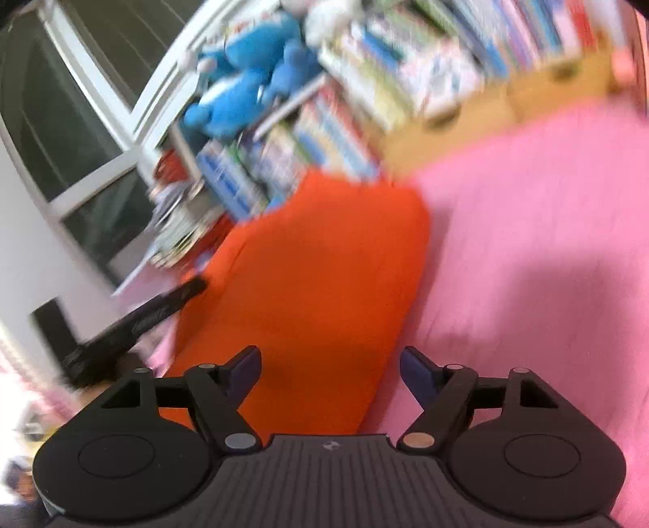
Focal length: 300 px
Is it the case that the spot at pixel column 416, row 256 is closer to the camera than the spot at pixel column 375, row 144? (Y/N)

Y

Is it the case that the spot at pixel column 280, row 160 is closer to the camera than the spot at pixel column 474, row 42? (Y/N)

N

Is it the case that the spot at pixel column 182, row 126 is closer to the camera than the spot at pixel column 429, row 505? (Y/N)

N

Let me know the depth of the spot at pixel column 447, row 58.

Approx. 343 mm

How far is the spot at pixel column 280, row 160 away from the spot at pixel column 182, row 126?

Approx. 249 mm

